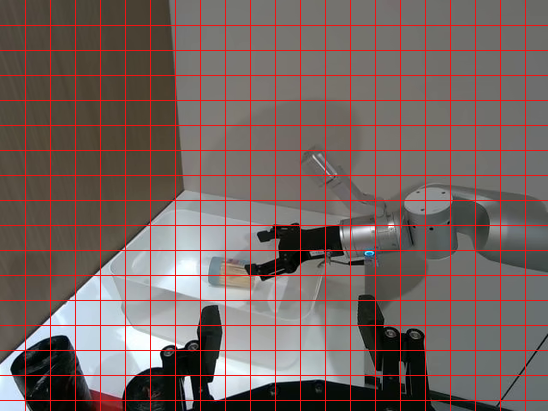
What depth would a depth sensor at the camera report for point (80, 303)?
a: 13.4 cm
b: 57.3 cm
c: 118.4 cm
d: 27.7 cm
b

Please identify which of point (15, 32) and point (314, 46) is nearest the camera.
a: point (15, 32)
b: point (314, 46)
a

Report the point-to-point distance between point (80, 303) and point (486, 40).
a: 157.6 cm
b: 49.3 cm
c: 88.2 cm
c

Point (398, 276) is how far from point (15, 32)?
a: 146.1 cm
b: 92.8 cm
b

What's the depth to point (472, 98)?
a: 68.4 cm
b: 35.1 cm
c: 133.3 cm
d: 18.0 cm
a

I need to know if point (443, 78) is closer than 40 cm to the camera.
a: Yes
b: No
b

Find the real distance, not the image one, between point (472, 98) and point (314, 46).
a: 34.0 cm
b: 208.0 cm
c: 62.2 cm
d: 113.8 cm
a

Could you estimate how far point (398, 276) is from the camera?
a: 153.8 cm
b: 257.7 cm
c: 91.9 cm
c

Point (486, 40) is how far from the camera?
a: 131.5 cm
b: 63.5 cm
b

